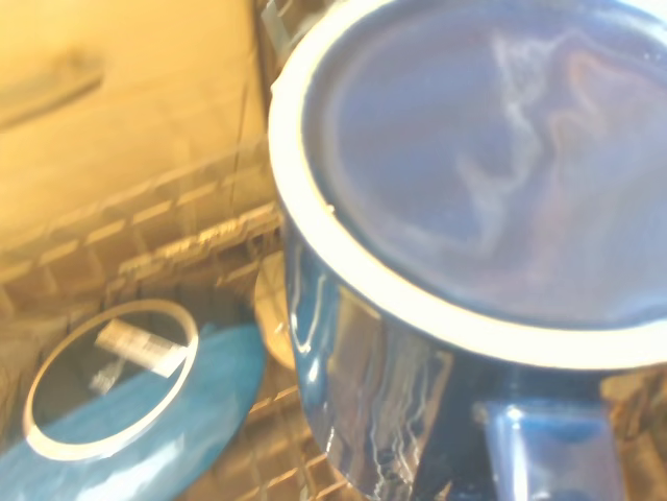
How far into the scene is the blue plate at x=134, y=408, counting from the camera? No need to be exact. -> 41 centimeters
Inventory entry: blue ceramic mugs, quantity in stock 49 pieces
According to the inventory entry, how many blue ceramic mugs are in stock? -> There are 49 pieces in stock.
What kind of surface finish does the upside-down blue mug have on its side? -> It has a smooth, glossy finish that shows reflections.
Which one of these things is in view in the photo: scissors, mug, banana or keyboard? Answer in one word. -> Mug
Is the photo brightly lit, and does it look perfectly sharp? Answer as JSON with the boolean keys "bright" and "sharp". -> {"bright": true, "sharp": false}
